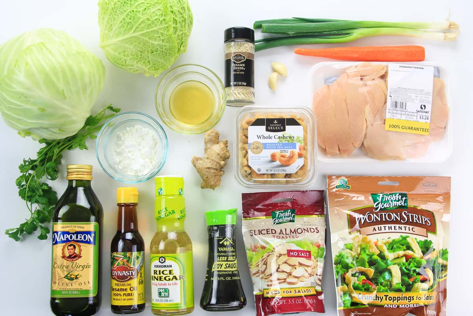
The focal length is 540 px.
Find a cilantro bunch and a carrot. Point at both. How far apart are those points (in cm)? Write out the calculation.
Cilantro bunch: at (49, 171), depth ≈ 74.1 cm
Carrot: at (369, 53), depth ≈ 78.3 cm
Difference across the image ≈ 48.2 cm
Depth difference = 78.3 − 74.1 = 4.2 cm
Total distance = √(difference across the image² + depth difference²) = √(48.2² + 4.2²) = 48.4 cm
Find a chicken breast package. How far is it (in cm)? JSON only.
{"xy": [381, 111], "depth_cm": 76.8}
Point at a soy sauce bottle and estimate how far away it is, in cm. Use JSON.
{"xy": [222, 264], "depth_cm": 72.8}
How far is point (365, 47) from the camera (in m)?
0.784
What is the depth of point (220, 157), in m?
0.750
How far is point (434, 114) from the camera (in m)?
0.772
